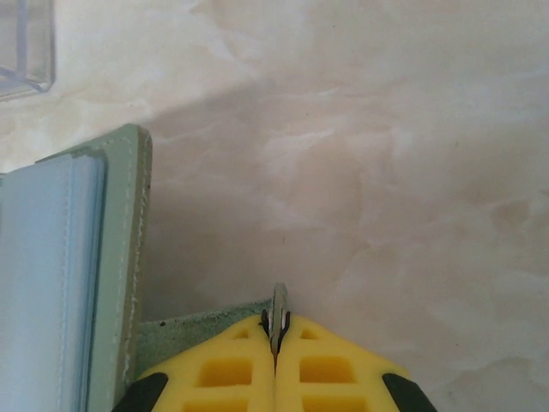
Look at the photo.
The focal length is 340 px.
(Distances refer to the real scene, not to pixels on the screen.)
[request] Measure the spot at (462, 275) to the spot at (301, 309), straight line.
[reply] About 4.5 centimetres, straight-line.
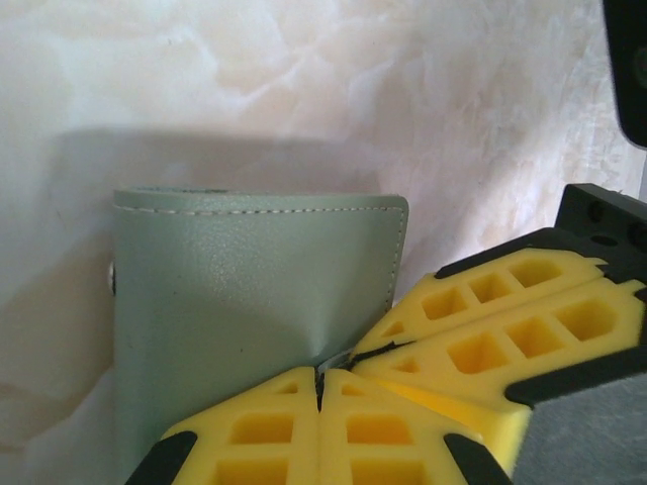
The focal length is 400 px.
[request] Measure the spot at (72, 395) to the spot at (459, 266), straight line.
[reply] About 9.6 centimetres, straight-line.
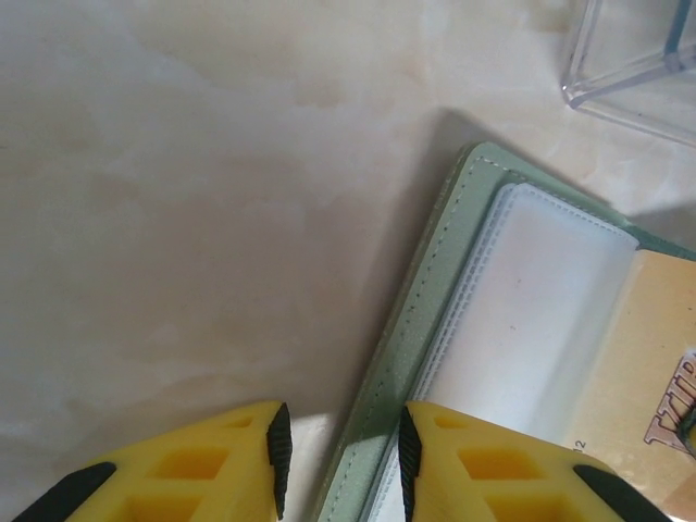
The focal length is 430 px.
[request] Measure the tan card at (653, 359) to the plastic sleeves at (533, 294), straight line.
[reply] About 4.0 centimetres, straight-line.
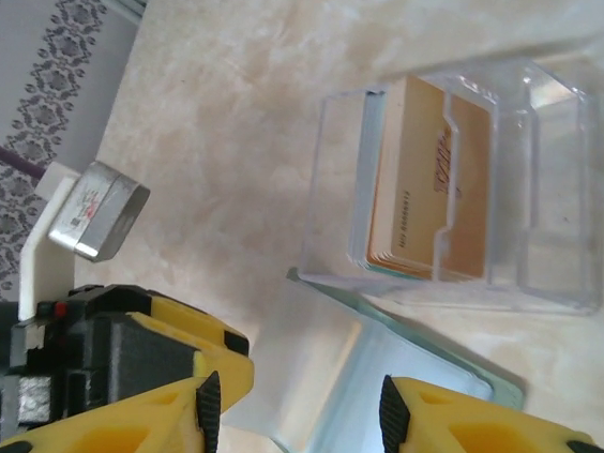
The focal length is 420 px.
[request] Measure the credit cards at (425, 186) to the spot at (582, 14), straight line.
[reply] About 13.2 centimetres, straight-line.
